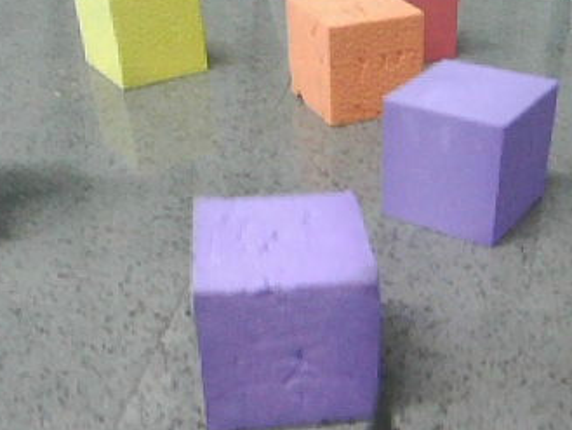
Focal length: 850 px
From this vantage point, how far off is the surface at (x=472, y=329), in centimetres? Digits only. 32.9
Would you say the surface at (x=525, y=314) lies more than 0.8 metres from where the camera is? no
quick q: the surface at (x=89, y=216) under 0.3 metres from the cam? no
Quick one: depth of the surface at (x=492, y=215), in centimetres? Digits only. 37.1
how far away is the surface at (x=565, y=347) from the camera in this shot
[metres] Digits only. 0.317
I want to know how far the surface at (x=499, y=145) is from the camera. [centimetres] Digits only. 35.4
